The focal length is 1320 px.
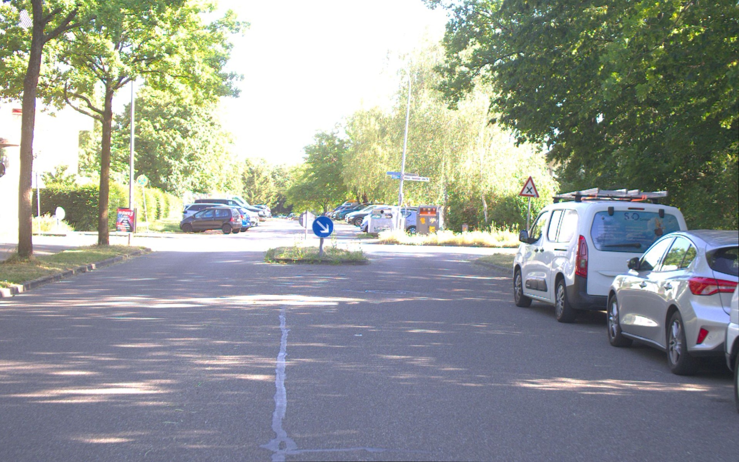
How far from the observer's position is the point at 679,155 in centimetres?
2501

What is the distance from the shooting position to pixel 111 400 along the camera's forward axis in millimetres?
10648

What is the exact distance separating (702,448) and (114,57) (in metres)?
35.2

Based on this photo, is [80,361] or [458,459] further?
[80,361]

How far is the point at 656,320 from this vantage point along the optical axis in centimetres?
1418

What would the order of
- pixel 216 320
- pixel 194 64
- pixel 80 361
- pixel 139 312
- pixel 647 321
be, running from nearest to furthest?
pixel 80 361 < pixel 647 321 < pixel 216 320 < pixel 139 312 < pixel 194 64

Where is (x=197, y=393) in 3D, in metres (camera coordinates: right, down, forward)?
(-1.42, 1.39, 11.05)

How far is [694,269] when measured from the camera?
1356cm

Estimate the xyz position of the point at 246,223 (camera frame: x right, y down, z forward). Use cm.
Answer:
(-672, -16, 7330)

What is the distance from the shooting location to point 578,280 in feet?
61.0

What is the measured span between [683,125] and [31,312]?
1361cm

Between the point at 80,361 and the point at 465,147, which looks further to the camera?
the point at 465,147

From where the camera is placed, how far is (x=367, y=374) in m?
12.5

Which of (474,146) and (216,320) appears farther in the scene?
(474,146)

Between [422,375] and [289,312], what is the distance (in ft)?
24.1

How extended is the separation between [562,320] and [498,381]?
7.67 metres

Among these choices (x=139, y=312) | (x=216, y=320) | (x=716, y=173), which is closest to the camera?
(x=216, y=320)

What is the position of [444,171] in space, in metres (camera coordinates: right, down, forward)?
(4.39, -3.09, 74.61)

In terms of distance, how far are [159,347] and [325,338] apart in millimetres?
2096

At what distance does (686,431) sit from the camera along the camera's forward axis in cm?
967

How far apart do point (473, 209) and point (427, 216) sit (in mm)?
2708

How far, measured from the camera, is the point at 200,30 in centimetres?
4503

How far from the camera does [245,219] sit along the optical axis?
2874 inches
